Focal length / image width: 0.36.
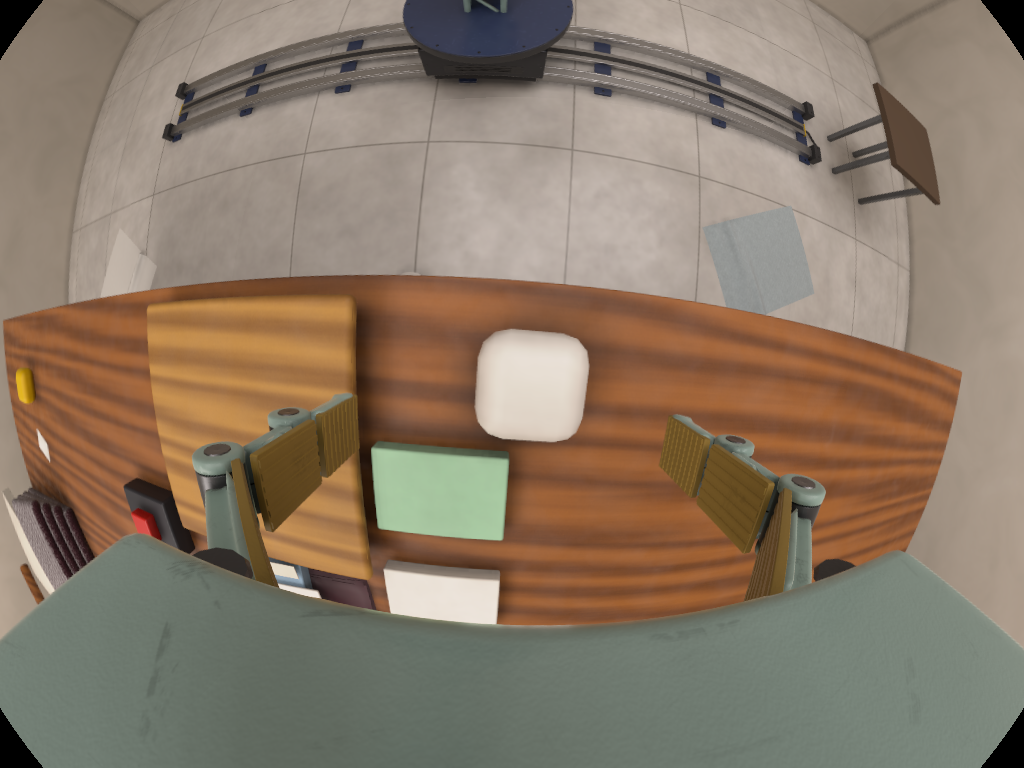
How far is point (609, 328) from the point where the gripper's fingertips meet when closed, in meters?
0.194

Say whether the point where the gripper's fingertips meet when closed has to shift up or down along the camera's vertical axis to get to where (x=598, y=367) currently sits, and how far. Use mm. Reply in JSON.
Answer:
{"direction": "up", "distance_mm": 44}

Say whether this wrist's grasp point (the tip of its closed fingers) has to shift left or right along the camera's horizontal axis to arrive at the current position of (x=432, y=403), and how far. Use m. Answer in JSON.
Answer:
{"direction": "left", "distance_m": 0.080}

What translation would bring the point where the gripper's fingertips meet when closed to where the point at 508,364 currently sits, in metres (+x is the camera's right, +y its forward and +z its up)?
(-0.004, 0.098, 0.043)

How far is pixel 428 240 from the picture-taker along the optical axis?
3.361 feet

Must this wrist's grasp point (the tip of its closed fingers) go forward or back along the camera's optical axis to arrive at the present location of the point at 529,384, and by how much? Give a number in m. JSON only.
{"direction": "forward", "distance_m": 0.102}

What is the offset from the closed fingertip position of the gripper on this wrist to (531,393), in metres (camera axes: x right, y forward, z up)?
(0.015, 0.103, 0.019)

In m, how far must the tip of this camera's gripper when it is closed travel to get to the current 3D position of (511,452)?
0.178

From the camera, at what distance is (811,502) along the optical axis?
3.75 inches

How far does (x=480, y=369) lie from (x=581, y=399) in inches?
3.59

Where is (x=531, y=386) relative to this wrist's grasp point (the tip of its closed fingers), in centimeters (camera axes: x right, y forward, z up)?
(1.5, 10.2, 2.5)

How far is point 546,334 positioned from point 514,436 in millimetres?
93

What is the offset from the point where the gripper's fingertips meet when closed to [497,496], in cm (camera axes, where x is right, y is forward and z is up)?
(-1.6, 15.9, -8.6)

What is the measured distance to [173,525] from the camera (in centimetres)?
35.7

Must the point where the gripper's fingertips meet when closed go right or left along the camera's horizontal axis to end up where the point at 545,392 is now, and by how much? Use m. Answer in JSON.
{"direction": "right", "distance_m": 0.027}

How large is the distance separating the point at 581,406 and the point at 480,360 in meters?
0.097

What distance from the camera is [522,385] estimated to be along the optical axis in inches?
11.81

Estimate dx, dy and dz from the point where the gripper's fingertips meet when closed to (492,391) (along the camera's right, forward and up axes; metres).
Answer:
(-0.017, 0.105, 0.021)

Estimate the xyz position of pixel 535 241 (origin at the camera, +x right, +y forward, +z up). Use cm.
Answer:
(7.0, 103.3, 42.6)

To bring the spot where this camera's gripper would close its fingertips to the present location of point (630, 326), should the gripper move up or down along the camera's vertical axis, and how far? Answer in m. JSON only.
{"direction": "up", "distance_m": 0.084}
